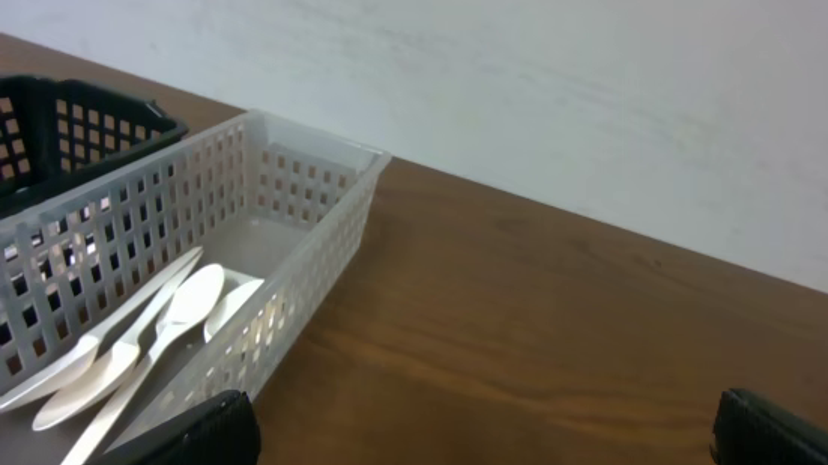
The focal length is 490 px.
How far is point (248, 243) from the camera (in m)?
0.390
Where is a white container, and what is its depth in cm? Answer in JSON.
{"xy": [256, 191], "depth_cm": 41.6}
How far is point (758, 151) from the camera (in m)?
0.566
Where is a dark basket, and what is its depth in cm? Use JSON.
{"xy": [78, 130], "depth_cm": 37.3}
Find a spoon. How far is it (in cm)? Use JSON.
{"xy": [199, 292], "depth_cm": 31.4}
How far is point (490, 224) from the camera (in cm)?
54.0
